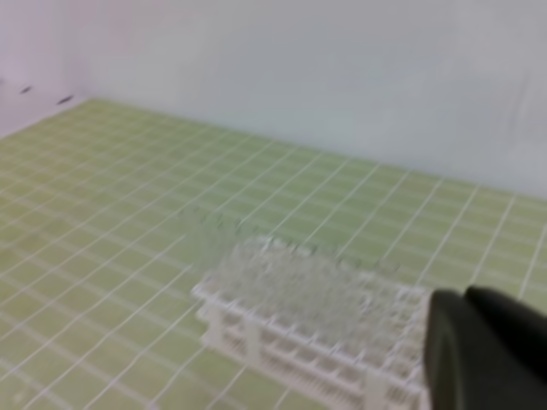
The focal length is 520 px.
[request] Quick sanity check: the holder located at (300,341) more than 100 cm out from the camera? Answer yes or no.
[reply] no
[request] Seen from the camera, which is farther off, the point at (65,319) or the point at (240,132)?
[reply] point at (240,132)
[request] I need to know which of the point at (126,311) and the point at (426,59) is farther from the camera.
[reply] point at (426,59)
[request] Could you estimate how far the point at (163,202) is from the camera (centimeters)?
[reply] 72.6
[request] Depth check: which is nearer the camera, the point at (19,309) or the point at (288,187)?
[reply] point at (19,309)
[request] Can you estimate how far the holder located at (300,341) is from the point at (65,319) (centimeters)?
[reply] 26.4
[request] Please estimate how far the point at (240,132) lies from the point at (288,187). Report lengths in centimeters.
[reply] 20.7
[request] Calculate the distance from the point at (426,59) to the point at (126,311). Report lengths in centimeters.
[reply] 48.5
